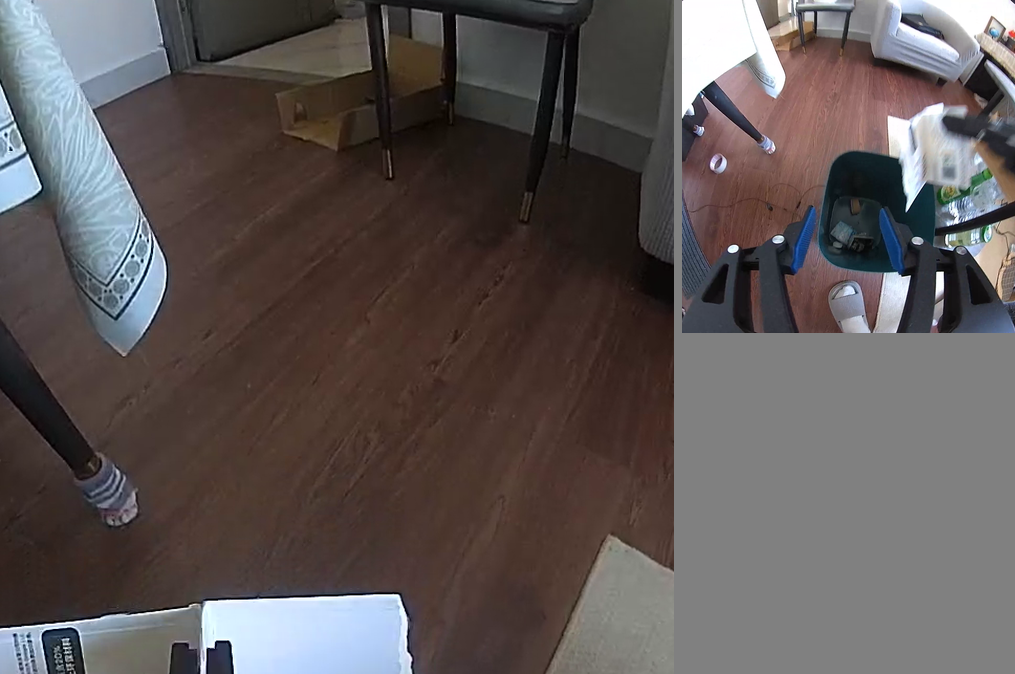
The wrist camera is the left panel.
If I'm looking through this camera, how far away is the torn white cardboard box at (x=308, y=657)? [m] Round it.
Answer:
0.12 m from the camera.
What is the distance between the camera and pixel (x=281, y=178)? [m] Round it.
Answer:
Pixel (x=281, y=178) sits about 1.33 m away.
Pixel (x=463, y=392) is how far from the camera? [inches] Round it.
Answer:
It's 33 in away.
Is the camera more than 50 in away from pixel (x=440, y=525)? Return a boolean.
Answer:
False
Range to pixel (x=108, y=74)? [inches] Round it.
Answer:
73 in or so.
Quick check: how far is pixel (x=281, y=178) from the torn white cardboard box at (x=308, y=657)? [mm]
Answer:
Estimated: 1276 mm.
